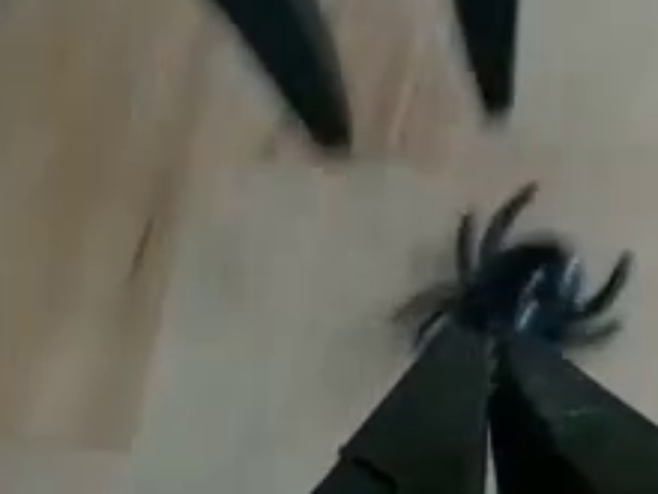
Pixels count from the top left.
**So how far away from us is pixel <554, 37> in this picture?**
6.5 inches.

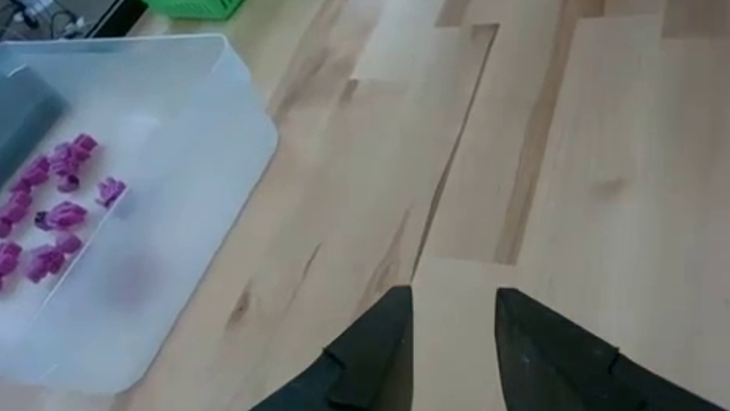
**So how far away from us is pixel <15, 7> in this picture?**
127.6 inches.

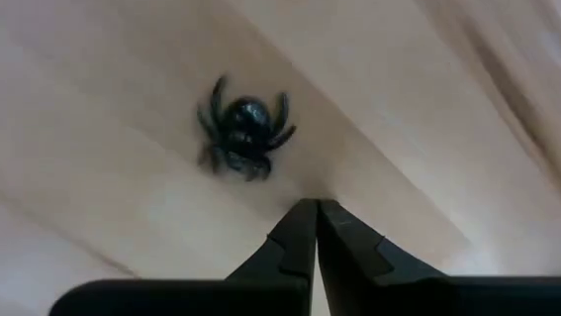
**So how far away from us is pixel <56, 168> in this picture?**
4.0 inches.

